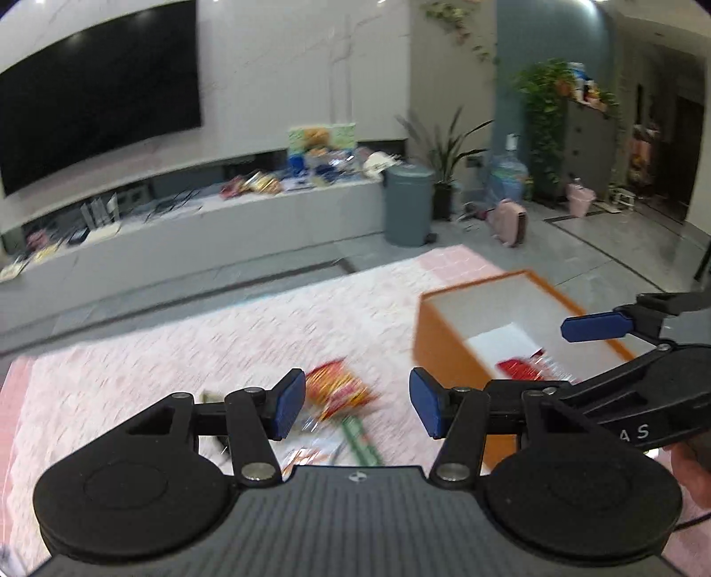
the point at column 304, row 22 observed depth:
1.26 meters
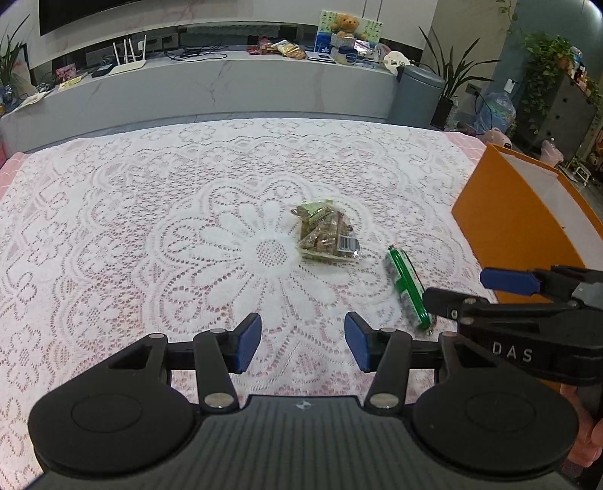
the point at column 341, row 302 observed depth:
0.24 meters
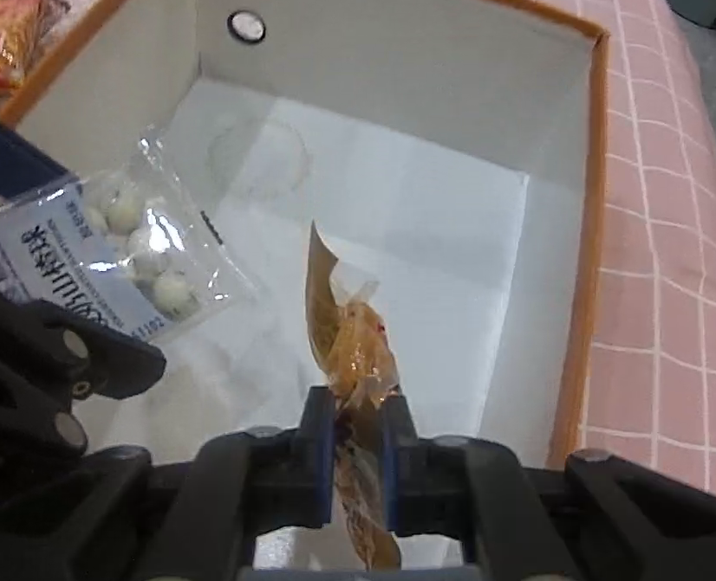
the point at column 556, row 565 observed depth:
0.06 meters
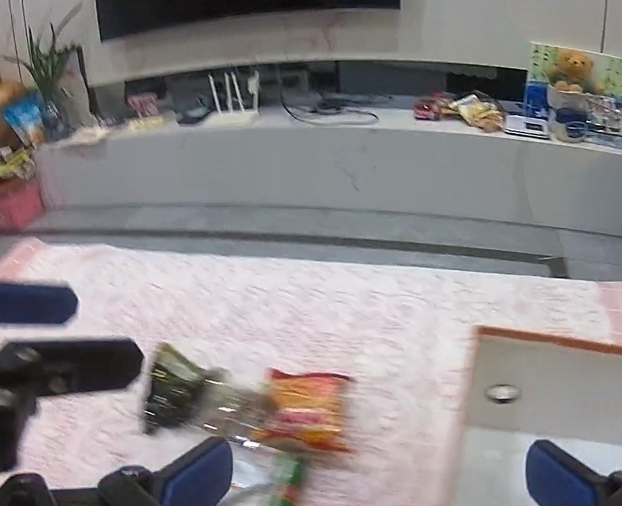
the point at column 554, row 51 observed depth:
1.46 meters
